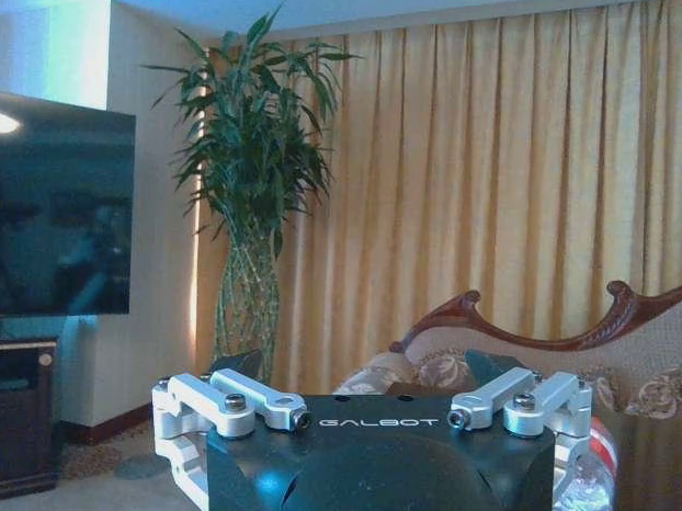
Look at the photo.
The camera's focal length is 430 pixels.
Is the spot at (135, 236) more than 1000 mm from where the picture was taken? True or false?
True.

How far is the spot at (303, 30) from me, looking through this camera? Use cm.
Its depth is about 253.2 cm.

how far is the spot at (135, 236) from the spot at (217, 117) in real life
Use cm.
Around 88.6 cm.

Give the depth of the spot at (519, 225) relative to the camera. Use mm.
2271 mm or so.

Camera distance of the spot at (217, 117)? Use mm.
About 1962 mm from the camera.

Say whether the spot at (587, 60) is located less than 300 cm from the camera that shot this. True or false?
True.

